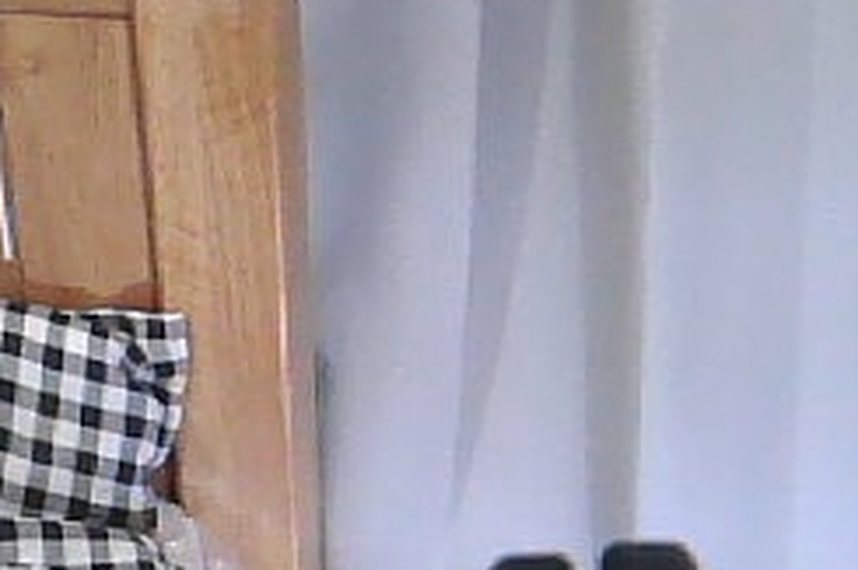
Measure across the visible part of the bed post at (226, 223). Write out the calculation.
Physical size: about 6.9 cm
Endpoints: (151, 227), (302, 219)
Size in pixels = sqrt((302 - 151)^2 + (227 - 219)^2) = 151 px
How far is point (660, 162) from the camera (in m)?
0.838
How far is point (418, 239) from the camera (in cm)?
92.6
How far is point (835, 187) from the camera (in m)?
0.895
